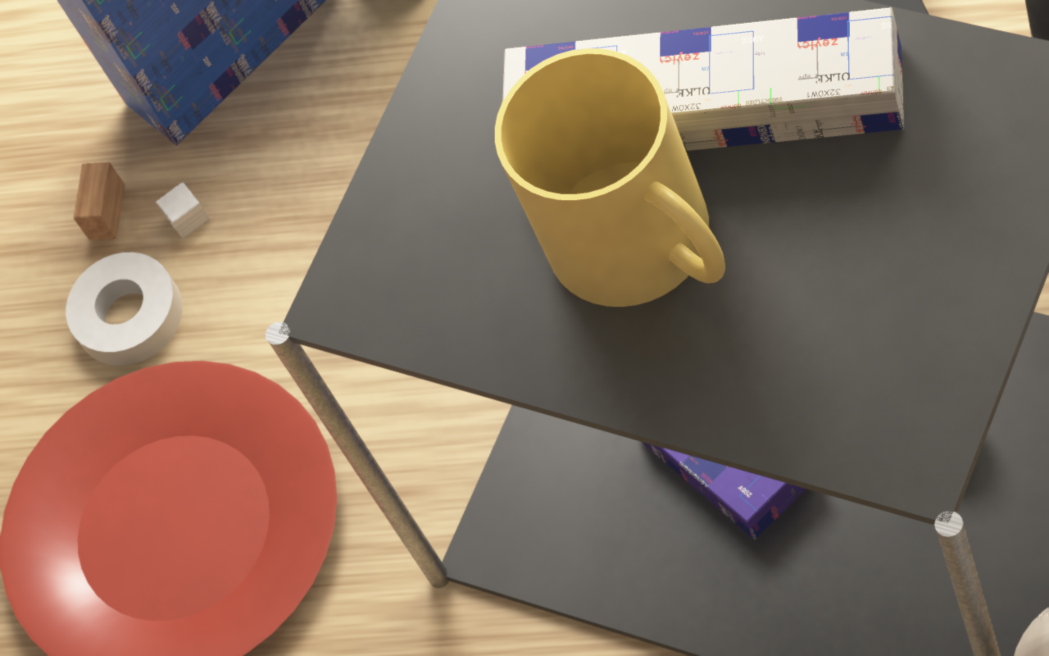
I want to know how far the cube at (183, 210) is from the camera. (in centimeters) Just the number.
195
I want to know how far the spot at pixel (1034, 107) is from the camera. (in centimeters) Just the number.
150
I want to know how far the block at (99, 201) is from the camera. (in centimeters) Just the number.
196
